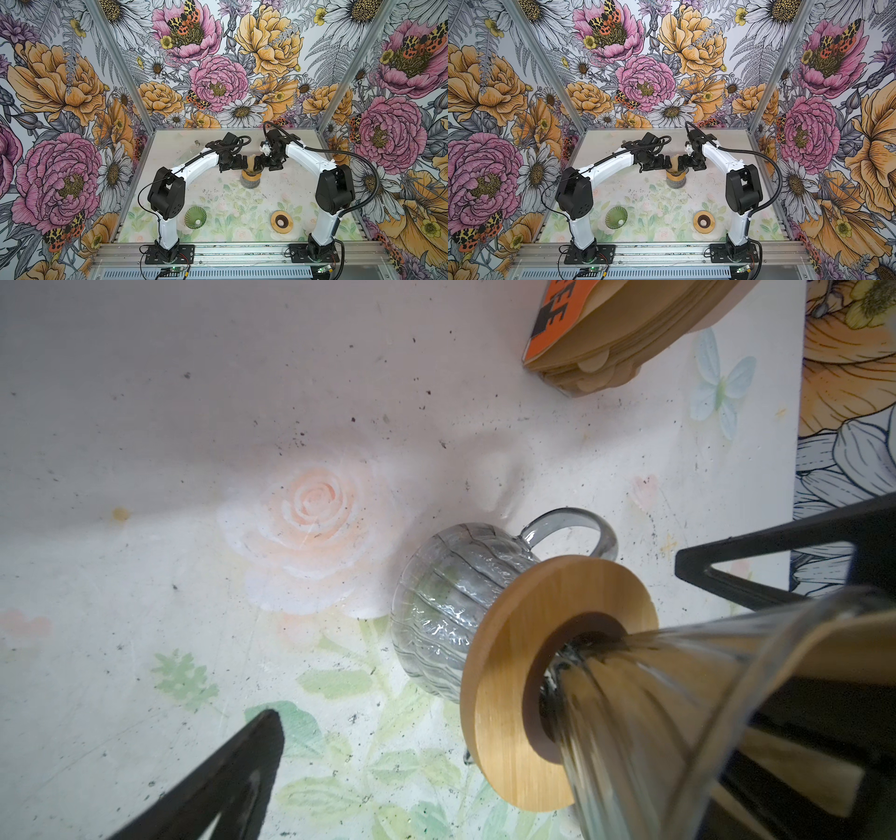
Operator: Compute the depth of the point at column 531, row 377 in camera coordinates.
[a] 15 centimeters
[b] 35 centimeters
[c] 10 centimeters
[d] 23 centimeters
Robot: d
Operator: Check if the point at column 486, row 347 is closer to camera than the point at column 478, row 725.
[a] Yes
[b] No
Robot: b
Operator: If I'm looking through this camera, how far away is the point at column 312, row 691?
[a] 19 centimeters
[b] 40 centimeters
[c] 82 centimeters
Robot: a
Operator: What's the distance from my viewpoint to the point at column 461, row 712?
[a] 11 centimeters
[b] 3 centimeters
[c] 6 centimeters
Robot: a
